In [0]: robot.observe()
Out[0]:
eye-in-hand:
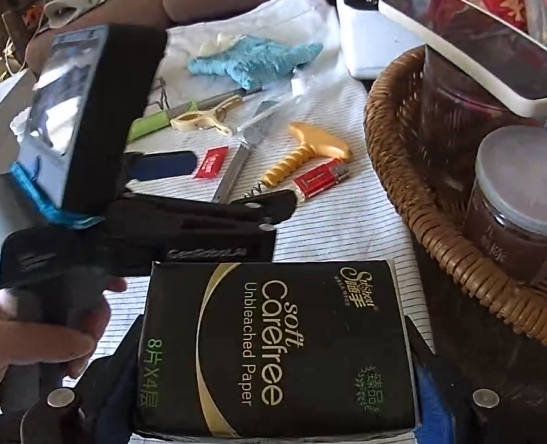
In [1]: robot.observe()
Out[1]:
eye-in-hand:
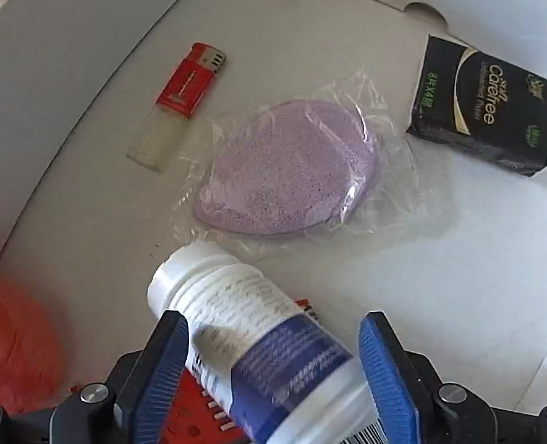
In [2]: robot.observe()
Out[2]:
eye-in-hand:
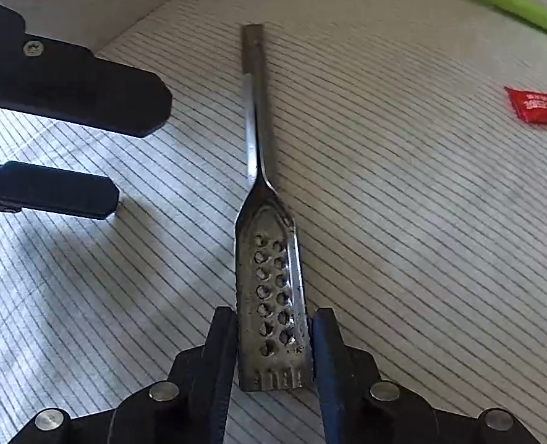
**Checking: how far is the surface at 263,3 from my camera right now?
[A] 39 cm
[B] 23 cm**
B

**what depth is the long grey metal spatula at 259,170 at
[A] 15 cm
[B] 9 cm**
A

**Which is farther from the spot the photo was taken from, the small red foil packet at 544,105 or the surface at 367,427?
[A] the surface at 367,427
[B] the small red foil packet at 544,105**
B

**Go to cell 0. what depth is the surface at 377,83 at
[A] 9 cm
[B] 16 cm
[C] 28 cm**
C

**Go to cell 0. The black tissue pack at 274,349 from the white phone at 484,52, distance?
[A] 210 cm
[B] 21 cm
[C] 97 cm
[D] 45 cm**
B

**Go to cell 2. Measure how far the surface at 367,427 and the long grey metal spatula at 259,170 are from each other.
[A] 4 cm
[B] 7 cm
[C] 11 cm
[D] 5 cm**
C

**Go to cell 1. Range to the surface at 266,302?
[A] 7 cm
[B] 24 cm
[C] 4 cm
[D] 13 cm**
D

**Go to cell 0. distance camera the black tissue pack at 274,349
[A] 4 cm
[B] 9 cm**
B

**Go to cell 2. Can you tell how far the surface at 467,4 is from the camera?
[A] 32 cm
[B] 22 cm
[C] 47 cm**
B

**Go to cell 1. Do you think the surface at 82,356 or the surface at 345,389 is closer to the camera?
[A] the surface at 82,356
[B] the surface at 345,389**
B

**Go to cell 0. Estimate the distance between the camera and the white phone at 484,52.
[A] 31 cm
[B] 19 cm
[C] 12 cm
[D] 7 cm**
B

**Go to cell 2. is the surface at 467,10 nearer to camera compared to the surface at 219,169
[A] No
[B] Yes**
A

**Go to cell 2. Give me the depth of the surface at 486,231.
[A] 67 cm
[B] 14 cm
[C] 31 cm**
B

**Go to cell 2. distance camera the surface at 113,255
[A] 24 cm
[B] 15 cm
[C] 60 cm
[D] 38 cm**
B

